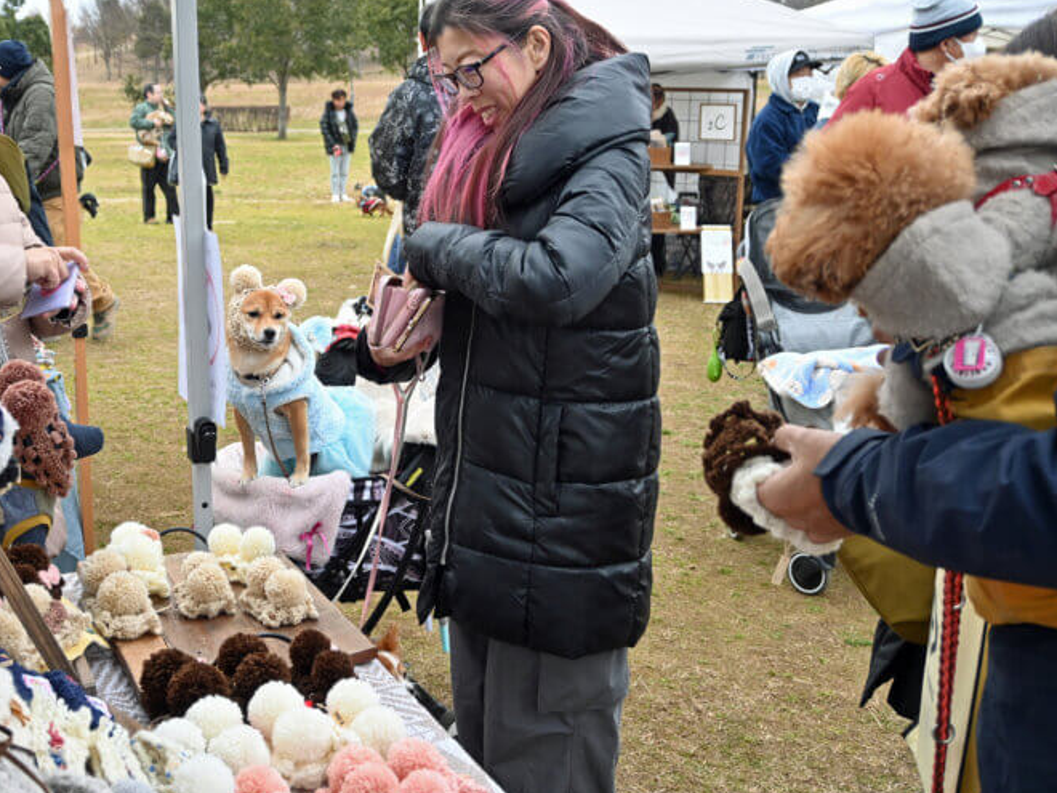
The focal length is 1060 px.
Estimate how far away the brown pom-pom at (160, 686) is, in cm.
171.9
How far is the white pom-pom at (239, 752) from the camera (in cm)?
146.2
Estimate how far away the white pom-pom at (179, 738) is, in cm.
147.1
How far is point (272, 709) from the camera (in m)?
1.57
